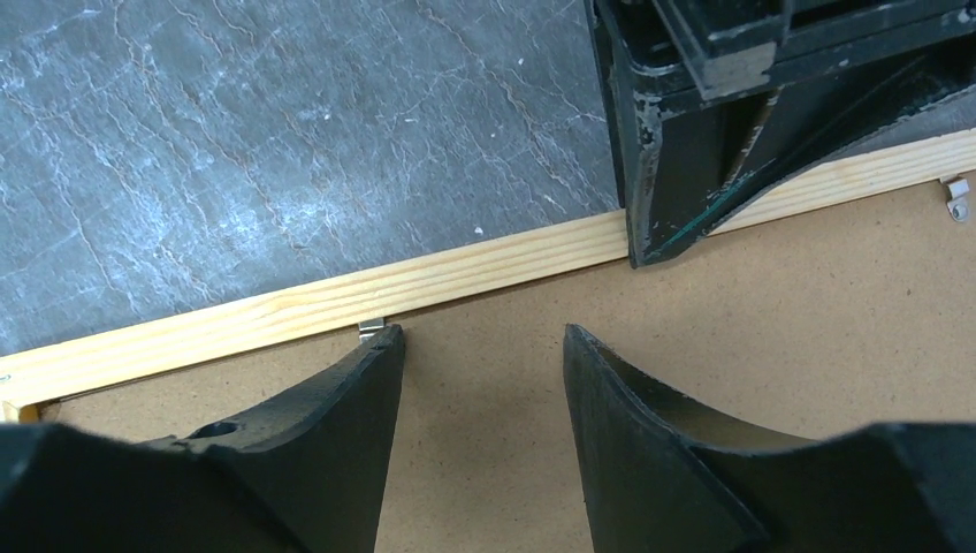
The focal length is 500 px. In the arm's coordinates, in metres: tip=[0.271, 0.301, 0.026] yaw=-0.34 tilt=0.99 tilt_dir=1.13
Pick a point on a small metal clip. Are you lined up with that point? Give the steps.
Small metal clip: pixel (957, 184)
Going straight down, the gripper lands at: (477, 335)
Gap right in the image ~ 0.176 m
Gap up in the image ~ 0.053 m
Image right, in the arm's axes = (cos(yaw), sin(yaw)) = (cos(-0.34), sin(-0.34)) = (0.943, -0.333)
Image up, in the arm's axes = (-sin(yaw), cos(yaw)) = (0.333, 0.943)
Move = gap right * image right + gap up * image up = 0.176 * (0.943, -0.333) + 0.053 * (0.333, 0.943) = (0.184, -0.009) m
Target = tip + move = (0.271, 0.301) + (0.184, -0.009) = (0.455, 0.292) m
Length of the move = sqrt(0.184**2 + (-0.009)**2) = 0.184 m
Lined up (within 0.02 m)? 0.184 >= 0.02, so no
